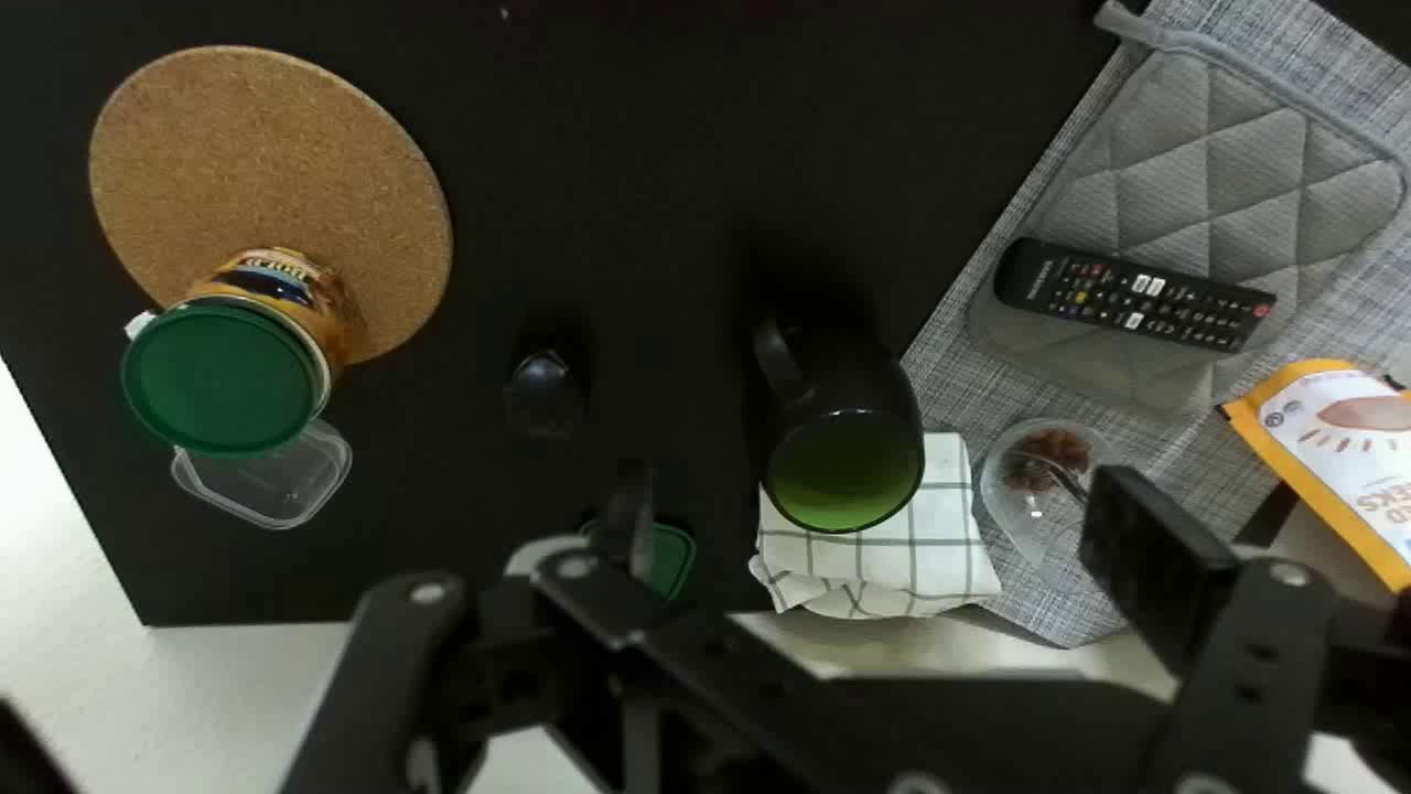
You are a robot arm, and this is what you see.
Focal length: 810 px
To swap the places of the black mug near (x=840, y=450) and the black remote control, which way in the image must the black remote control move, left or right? left
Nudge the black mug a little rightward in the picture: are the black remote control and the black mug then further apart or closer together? closer together
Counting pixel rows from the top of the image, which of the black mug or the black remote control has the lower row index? the black remote control
